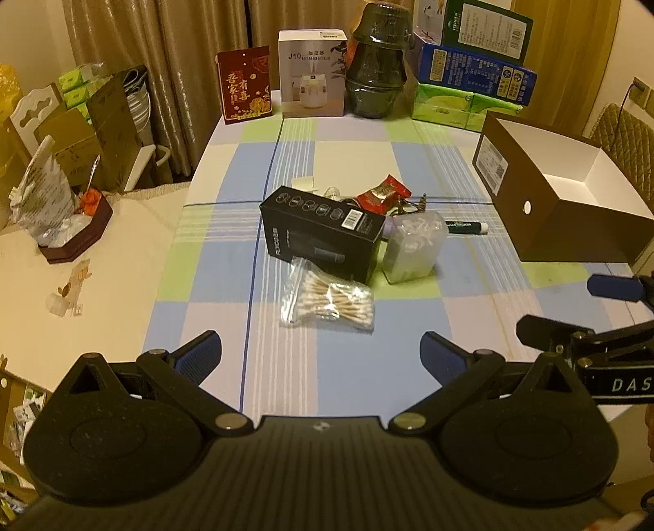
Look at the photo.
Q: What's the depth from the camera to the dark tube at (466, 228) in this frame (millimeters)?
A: 392 millimeters
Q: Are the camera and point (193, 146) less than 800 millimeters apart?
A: no
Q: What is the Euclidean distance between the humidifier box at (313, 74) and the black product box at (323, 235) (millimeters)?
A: 402 millimeters
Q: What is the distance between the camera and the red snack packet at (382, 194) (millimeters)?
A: 412 millimeters
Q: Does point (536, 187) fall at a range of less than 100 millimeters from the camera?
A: no
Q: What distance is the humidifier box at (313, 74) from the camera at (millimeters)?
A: 516 millimeters
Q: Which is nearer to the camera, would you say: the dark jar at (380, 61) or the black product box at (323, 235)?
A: the black product box
